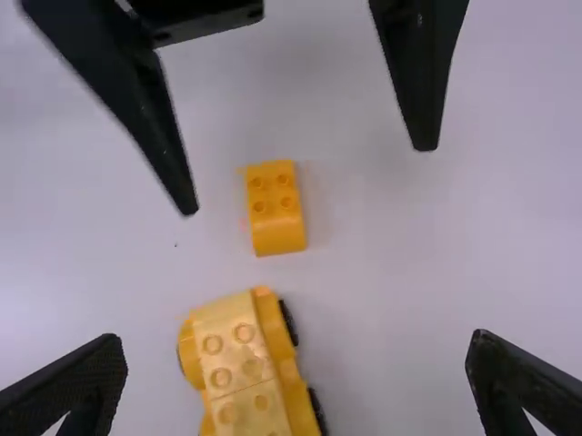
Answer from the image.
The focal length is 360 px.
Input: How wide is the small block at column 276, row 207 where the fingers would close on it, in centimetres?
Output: 3.2
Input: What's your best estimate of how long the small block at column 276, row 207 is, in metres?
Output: 0.060
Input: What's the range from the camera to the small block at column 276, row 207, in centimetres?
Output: 21.2
